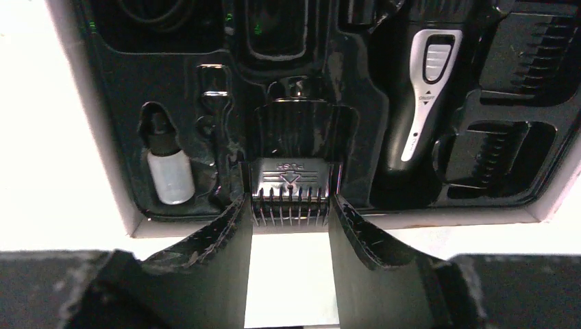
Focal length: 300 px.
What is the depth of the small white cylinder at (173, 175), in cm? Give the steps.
True span ≈ 2.1 cm
Edges: (153, 180), (191, 172)
Span in pixels = sqrt((191 - 153)^2 + (180 - 172)^2) = 39 px
Depth = focal length * true span / span in pixels = 300 * 2.1 / 39 = 16.2 cm
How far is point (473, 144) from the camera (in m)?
0.18
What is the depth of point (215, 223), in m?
0.10
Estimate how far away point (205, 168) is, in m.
0.16
